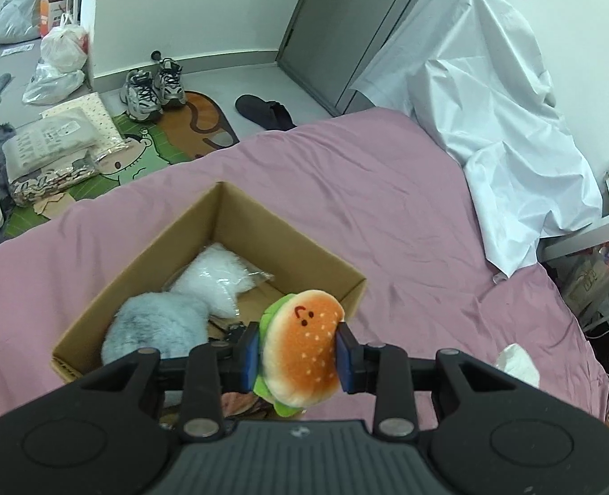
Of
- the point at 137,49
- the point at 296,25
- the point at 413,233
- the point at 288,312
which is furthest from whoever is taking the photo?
the point at 296,25

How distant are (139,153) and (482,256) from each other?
3.124 ft

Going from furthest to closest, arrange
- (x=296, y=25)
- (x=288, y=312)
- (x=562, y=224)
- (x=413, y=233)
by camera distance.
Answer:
(x=296, y=25) → (x=562, y=224) → (x=413, y=233) → (x=288, y=312)

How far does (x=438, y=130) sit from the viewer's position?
0.606 metres

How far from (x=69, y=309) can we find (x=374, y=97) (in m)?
0.791

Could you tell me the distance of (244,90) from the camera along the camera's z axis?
1280 mm

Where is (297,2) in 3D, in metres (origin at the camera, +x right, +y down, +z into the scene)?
(-0.029, -1.130, 1.237)

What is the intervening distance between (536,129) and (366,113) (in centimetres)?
43.4

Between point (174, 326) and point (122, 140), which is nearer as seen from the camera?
point (174, 326)

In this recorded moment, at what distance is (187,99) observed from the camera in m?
1.125

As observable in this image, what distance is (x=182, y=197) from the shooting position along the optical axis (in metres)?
0.351

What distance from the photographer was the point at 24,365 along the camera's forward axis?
0.202 meters

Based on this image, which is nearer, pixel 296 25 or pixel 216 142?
pixel 216 142

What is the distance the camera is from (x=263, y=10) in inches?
46.69

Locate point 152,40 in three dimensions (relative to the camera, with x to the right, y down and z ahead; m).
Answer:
(-0.573, -0.789, 0.989)

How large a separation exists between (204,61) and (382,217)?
3.969ft

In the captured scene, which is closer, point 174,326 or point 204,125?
point 174,326

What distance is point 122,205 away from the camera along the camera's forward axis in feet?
1.055

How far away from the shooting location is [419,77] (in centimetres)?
60.5

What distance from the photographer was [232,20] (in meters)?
1.144

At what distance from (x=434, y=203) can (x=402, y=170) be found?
0.248 ft

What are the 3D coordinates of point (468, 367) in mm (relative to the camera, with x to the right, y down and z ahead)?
(48, 35, 85)

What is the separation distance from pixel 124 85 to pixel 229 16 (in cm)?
52.2
